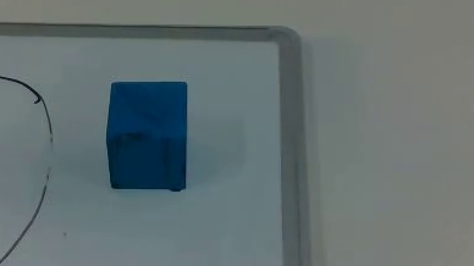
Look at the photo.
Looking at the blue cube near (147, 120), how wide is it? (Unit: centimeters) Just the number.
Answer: 5
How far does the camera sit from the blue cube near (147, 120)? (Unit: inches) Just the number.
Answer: 18
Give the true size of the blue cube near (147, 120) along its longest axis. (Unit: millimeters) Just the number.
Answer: 68
